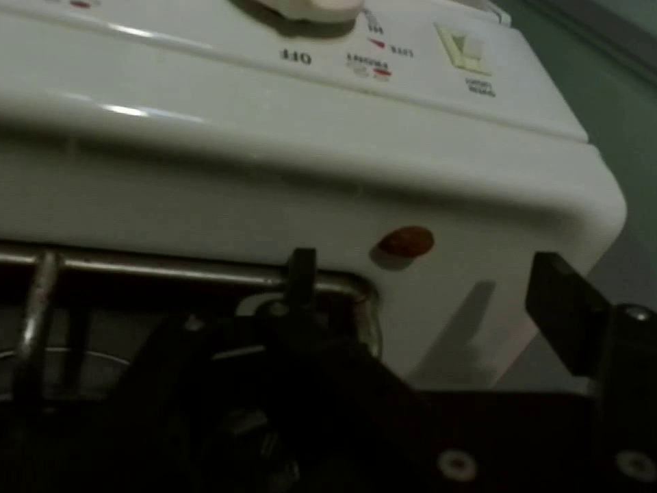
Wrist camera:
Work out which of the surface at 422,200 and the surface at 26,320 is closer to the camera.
Going with the surface at 26,320.
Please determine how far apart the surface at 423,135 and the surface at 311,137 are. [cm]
Just about 3.8 cm.
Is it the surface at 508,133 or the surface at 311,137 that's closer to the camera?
Pretty sure it's the surface at 311,137.
